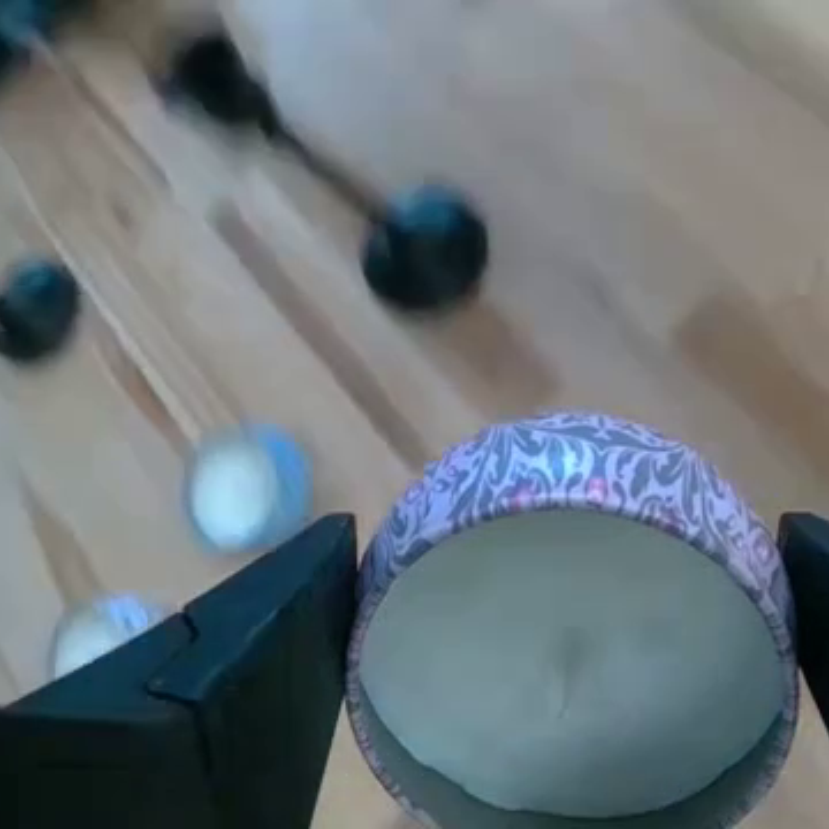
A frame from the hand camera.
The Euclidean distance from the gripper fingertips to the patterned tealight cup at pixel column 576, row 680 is 2.0 cm.
